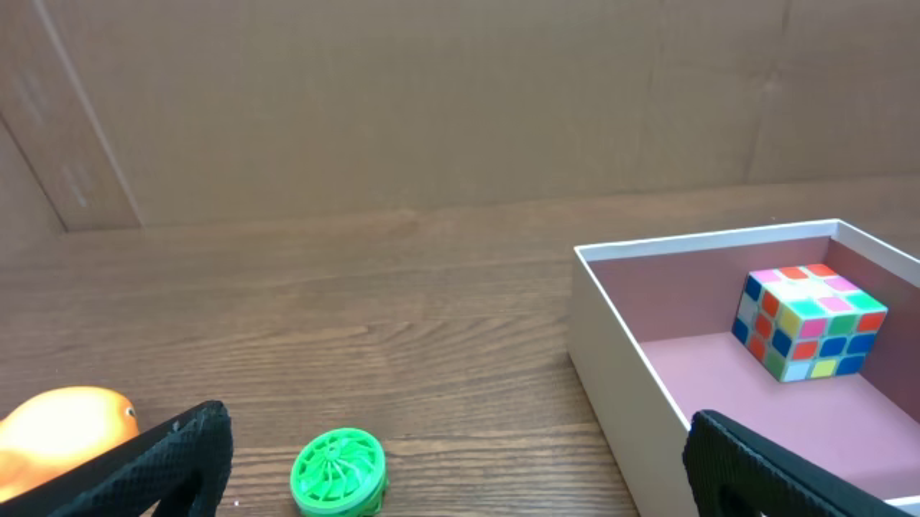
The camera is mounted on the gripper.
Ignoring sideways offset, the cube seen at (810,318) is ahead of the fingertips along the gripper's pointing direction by 170 millimetres.
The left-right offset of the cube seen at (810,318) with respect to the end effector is 215 millimetres right.
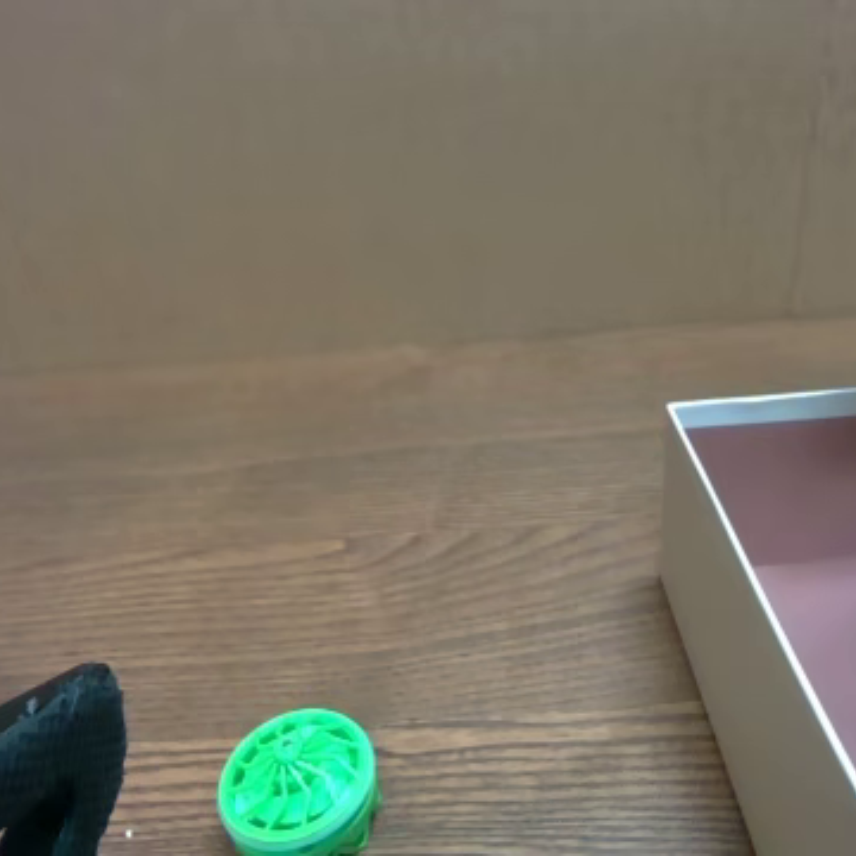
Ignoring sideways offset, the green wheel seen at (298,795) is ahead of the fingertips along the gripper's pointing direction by 100 millimetres.
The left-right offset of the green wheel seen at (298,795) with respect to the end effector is 65 millimetres left.
